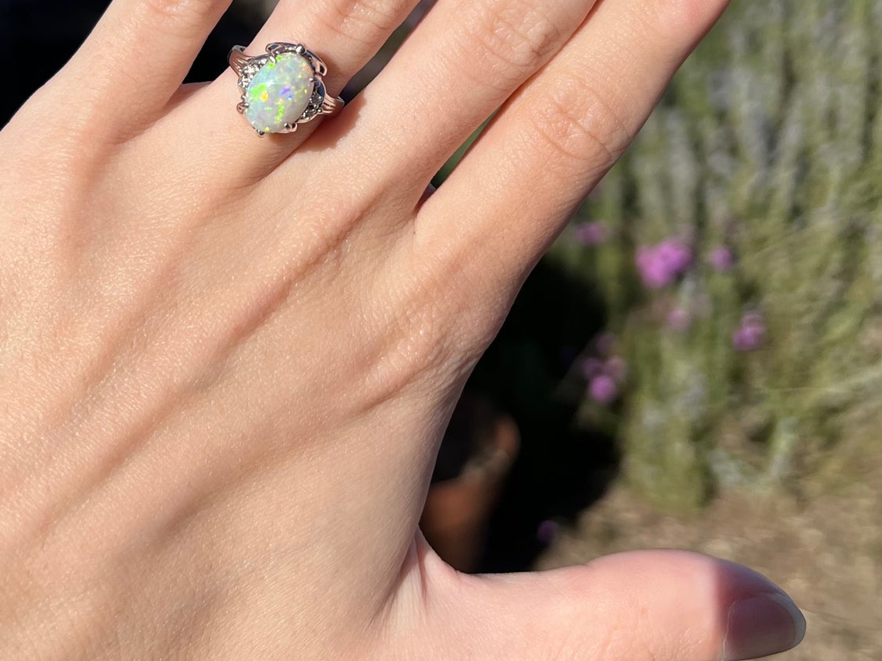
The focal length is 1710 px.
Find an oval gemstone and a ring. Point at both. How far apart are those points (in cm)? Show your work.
Oval gemstone: pixel (279, 92), depth ≈ 27.4 cm
Ring: pixel (281, 86), depth ≈ 27.4 cm
Gap across the image ≈ 0.1 cm
Depth gap = 27.4 − 27.4 = 0.0 cm
Distance = √(gap across the image² + depth gap²) = √(0.1² + 0.0²) = 0.1 cm
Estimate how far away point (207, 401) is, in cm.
28.2
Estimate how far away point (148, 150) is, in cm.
28.8
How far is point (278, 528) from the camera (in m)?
0.28
